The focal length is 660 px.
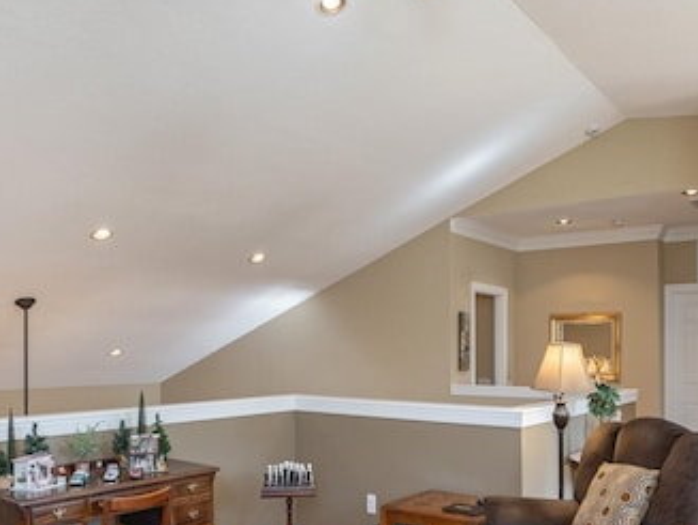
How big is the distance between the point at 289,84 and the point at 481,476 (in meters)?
2.46

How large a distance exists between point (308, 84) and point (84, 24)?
115 cm

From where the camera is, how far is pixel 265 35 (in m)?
3.27

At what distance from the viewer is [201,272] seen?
544 centimetres

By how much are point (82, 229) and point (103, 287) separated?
3.06ft

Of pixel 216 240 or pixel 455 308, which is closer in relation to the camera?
pixel 216 240

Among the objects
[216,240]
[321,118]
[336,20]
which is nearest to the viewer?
[336,20]

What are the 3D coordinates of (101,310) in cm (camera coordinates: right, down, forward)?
(-194, 41, 546)

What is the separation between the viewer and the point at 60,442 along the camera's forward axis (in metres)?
3.51

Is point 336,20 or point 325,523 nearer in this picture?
point 336,20

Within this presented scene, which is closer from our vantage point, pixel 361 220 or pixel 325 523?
pixel 325 523

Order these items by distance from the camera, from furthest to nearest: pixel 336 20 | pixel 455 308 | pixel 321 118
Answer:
pixel 455 308
pixel 321 118
pixel 336 20

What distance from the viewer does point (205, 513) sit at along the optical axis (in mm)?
3461

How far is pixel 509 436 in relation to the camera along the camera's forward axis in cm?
376

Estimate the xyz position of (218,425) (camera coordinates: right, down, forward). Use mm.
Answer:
(-822, 1055, 4229)

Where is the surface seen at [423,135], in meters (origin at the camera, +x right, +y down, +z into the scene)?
(0.51, -0.82, 4.53)

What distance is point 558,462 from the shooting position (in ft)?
13.6

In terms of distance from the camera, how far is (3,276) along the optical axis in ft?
14.6

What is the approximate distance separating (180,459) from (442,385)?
2792mm

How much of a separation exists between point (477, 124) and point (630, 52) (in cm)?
105

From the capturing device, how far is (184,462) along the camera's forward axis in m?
3.88

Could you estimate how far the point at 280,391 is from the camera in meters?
6.98

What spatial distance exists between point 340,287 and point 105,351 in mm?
2273
